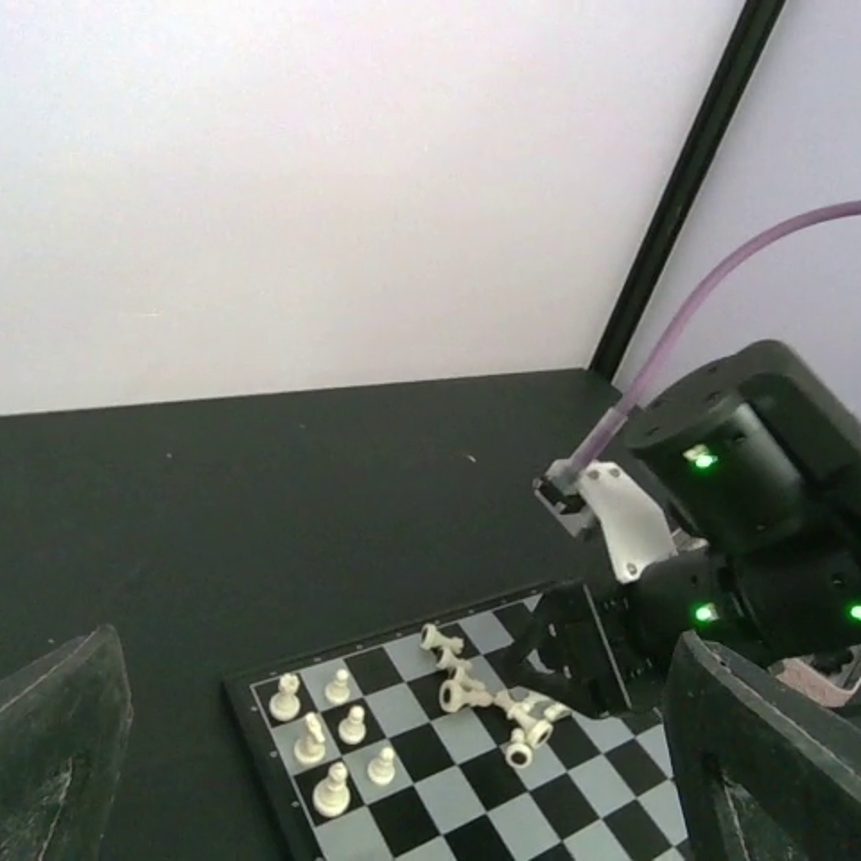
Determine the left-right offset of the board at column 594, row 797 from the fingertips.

Right: 11.7 centimeters.

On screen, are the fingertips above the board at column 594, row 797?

Yes.

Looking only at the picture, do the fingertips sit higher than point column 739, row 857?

Yes.

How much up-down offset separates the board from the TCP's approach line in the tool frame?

Down: 31.0 centimeters.

